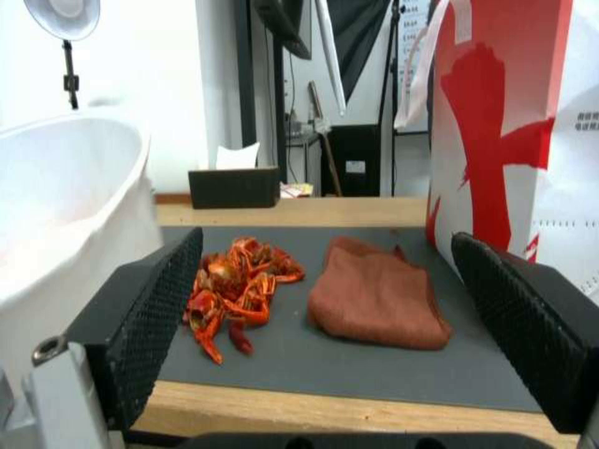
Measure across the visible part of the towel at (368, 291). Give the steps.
True span ≈ 14.0 cm
Opposite edges: (315, 282), (437, 303)
Span in pixels = √((437 - 315)² + (303 - 282)²) = 124 px
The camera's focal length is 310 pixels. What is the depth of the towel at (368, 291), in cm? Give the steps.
Distance from the camera = focal length × true span / span in pixels = 310 × 14.0 / 124 = 35.0 cm
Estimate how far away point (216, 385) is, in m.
0.271
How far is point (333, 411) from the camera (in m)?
0.242
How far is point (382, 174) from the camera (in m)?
2.811
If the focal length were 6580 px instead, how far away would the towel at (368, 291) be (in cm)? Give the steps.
Distance from the camera = focal length × true span / span in pixels = 6580 × 14.0 / 124 = 742.9 cm
